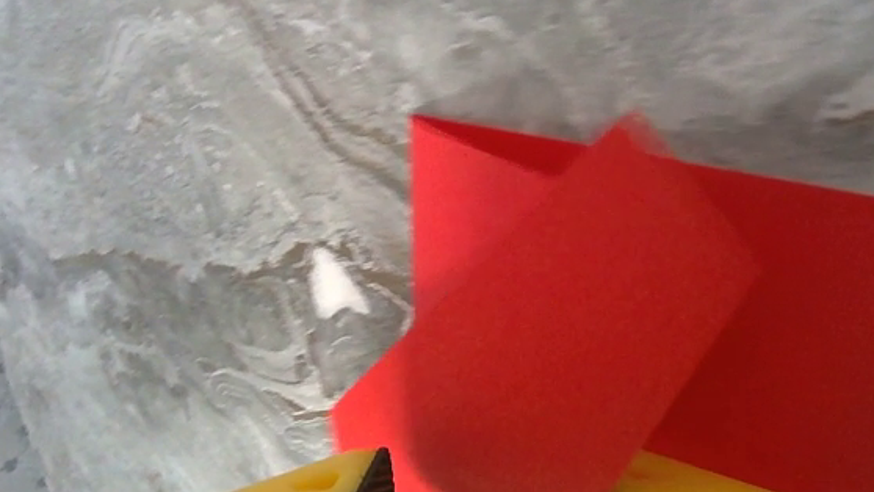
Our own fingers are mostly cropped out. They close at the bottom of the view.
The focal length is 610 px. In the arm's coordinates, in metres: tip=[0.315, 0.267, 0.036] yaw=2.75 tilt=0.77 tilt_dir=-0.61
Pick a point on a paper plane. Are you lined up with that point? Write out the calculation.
Paper plane: pixel (846, 336)
Going straight down, the gripper lands at: (478, 473)
Offset right in the image ≈ 0.042 m
Offset up in the image ≈ 0.029 m
Image right, in the arm's axes = (cos(yaw), sin(yaw)) = (cos(2.75), sin(2.75)) = (-0.924, 0.382)
Image up, in the arm's axes = (-sin(yaw), cos(yaw)) = (-0.382, -0.924)
Move = offset right · image right + offset up · image up = 0.042 · (-0.924, 0.382) + 0.029 · (-0.382, -0.924) = (-0.050, -0.011) m
Target = tip + move = (0.315, 0.267) + (-0.050, -0.011) = (0.265, 0.256) m
Length of the move = √((-0.050)² + (-0.011)²) = 0.051 m
Lined up (within 0.02 m)? 0.051 ≥ 0.02, so no
